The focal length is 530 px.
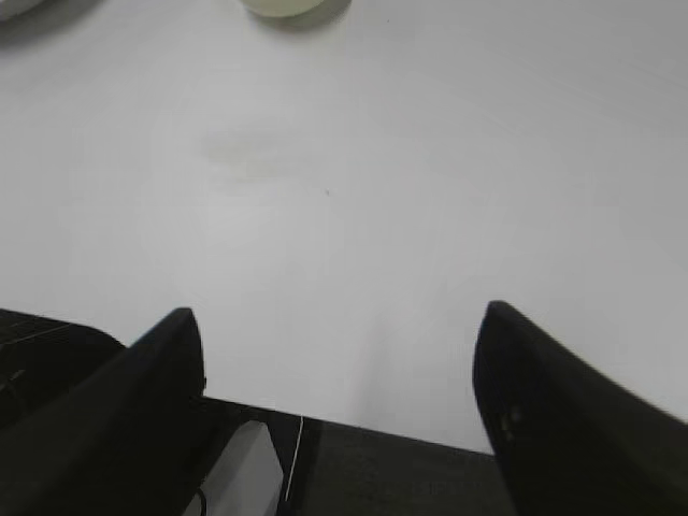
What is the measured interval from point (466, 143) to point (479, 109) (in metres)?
0.02

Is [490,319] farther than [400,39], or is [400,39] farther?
[400,39]

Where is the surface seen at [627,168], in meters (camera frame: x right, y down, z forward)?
(0.154, -0.039, 0.292)

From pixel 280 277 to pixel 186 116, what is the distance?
0.11 meters

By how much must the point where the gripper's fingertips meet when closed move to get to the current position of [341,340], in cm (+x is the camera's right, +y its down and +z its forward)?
(-0.2, 3.0, 16.8)

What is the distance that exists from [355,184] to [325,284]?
5.9 centimetres

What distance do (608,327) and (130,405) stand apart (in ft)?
0.86

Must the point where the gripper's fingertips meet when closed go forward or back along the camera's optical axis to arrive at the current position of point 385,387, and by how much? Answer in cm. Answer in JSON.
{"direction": "forward", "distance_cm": 16.3}

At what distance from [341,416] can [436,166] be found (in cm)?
14.8

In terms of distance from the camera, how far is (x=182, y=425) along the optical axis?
10.7cm

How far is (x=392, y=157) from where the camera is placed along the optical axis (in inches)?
11.87

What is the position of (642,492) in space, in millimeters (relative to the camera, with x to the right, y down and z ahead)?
(33, 29, 60)

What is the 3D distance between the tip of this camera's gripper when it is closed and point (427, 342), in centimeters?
17.4

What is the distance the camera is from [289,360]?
290 millimetres

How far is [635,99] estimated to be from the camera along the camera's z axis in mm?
297

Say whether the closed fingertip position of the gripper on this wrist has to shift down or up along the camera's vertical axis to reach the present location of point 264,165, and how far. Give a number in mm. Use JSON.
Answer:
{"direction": "up", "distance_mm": 68}

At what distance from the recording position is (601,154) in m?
0.29

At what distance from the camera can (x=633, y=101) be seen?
0.30m

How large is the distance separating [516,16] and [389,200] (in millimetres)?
130

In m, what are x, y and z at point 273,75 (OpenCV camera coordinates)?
(-0.043, -0.096, 0.313)

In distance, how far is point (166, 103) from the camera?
12.42 inches

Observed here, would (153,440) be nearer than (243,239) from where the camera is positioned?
Yes

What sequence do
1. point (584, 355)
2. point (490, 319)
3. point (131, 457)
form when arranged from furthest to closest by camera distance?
point (584, 355), point (490, 319), point (131, 457)

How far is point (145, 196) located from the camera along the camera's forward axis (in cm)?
30.9

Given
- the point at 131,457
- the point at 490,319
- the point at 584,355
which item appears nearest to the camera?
the point at 131,457

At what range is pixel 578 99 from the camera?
29.9cm

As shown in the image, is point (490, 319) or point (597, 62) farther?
point (597, 62)
